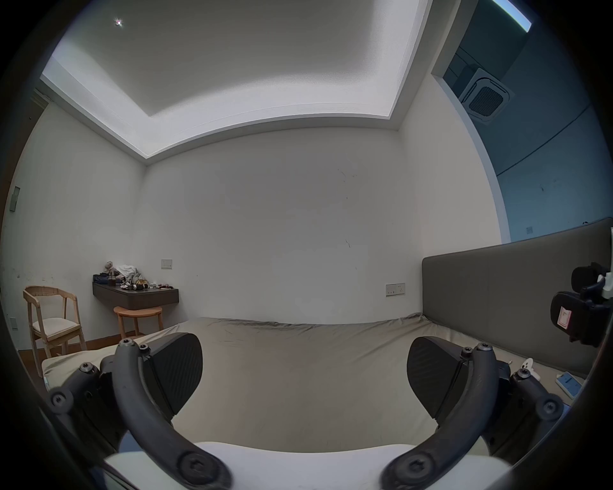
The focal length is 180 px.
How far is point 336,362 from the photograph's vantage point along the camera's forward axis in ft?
2.43

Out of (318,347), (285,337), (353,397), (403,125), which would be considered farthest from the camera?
(403,125)

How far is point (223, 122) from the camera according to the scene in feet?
5.33

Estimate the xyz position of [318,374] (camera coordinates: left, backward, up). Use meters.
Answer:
(-0.049, -0.648, -0.545)

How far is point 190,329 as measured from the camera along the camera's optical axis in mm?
1076

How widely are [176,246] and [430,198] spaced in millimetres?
2391

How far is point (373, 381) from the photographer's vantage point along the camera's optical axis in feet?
1.80

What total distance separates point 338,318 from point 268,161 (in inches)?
61.01

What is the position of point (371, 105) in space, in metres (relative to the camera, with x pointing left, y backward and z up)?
(-0.703, -1.501, 1.519)

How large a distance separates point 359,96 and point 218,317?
259.1 cm

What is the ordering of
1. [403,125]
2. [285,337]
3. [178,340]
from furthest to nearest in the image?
1. [403,125]
2. [285,337]
3. [178,340]

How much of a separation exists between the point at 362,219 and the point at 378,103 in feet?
4.37

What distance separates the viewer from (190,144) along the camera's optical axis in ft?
5.40

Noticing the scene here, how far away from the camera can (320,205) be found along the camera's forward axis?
4.945 ft

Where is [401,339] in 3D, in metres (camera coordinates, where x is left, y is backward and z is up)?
(-0.567, -0.905, -0.563)

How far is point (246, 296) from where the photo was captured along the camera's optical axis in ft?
4.73

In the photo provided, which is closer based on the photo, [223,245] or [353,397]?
[353,397]

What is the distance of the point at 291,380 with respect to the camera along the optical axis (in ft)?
1.96

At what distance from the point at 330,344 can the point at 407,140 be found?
74.78 inches

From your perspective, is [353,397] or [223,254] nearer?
[353,397]

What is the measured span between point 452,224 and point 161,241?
265.7cm

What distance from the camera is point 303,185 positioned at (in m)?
1.54
